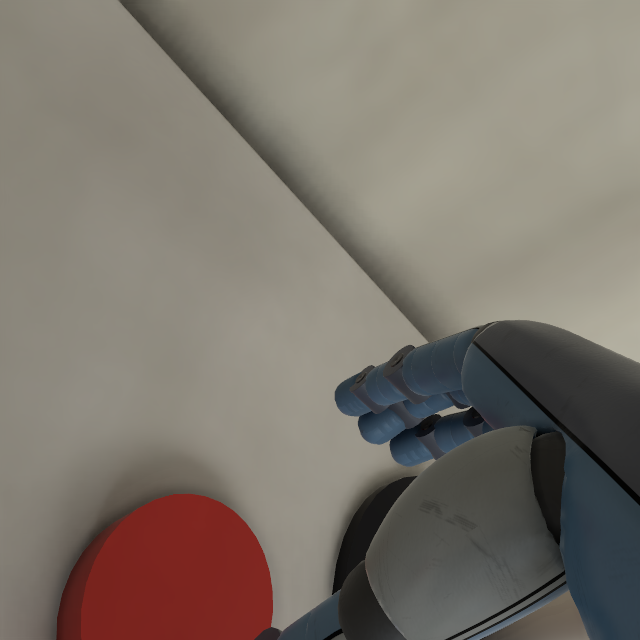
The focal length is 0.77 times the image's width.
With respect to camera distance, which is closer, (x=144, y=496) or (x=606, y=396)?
(x=606, y=396)

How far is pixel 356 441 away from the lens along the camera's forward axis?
354 mm

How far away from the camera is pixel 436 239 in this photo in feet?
1.545

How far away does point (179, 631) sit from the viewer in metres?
0.194

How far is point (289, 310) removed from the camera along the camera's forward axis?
1.229 feet

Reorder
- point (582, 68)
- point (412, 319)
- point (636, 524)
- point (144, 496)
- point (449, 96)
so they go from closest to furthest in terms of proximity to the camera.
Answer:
point (636, 524)
point (144, 496)
point (582, 68)
point (449, 96)
point (412, 319)

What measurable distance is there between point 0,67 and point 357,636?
36.3 cm

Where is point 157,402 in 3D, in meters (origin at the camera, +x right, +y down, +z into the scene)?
(-0.086, 0.044, 0.266)

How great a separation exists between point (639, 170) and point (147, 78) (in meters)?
0.389

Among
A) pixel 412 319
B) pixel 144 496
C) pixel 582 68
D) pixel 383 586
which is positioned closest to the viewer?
pixel 383 586

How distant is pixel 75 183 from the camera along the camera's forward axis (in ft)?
0.985

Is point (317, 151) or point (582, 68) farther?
point (317, 151)

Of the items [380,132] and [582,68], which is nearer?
[582,68]

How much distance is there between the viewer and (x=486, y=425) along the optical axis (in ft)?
0.504

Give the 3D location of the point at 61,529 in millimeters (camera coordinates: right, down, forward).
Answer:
(-108, 87, 209)

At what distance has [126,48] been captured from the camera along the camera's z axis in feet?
1.305

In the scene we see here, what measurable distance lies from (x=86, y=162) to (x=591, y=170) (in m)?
0.370

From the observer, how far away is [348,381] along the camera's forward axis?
0.177 meters

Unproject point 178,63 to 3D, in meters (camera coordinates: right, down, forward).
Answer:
(-0.133, -0.241, 0.471)

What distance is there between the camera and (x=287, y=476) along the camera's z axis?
0.981 feet

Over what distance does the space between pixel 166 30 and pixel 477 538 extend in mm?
513

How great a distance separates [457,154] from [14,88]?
32.5cm

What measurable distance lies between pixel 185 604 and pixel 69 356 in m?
0.127
